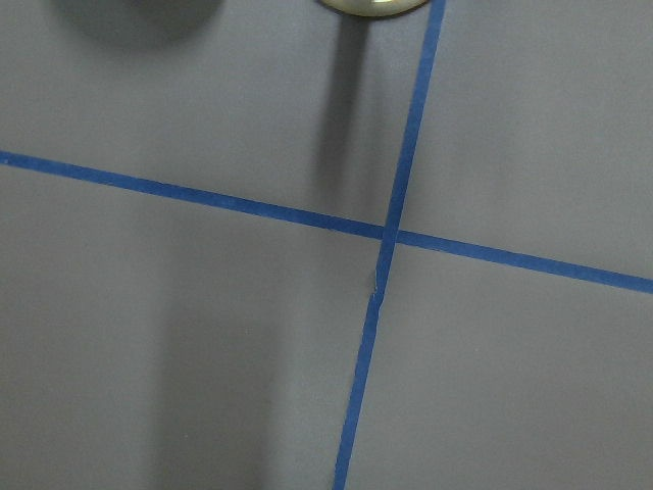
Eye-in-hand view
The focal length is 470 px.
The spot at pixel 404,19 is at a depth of 0.333 meters.
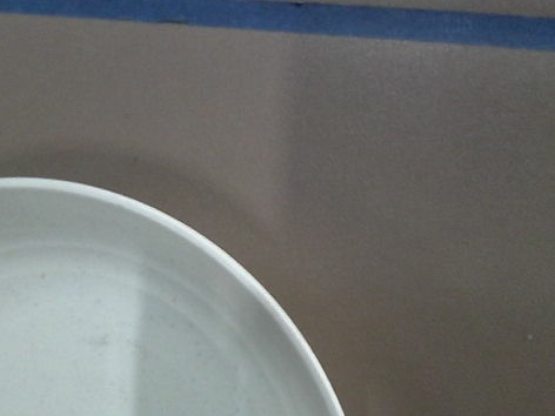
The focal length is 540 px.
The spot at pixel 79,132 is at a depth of 0.184 meters.
